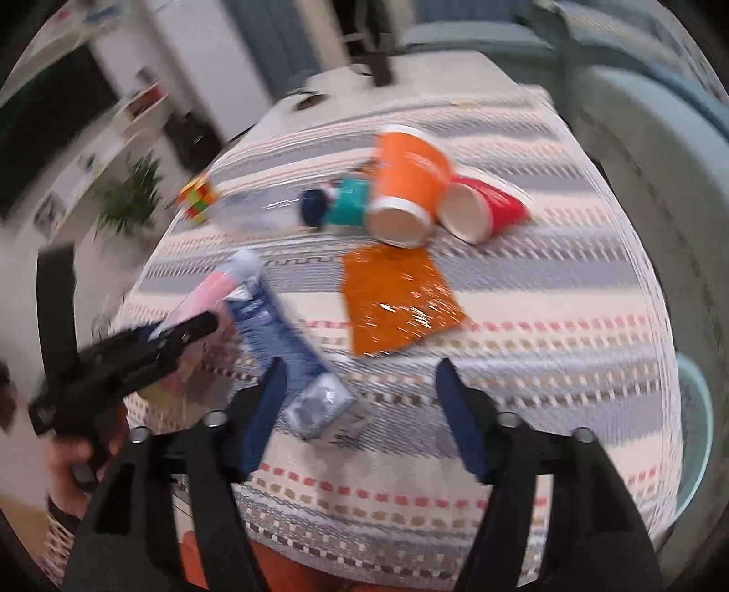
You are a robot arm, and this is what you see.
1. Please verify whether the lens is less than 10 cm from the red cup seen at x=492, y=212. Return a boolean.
false
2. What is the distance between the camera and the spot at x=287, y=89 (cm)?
183.5
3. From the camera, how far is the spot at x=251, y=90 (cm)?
158.0
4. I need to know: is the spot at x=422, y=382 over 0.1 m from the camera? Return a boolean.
true
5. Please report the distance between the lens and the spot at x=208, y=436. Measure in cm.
6.5
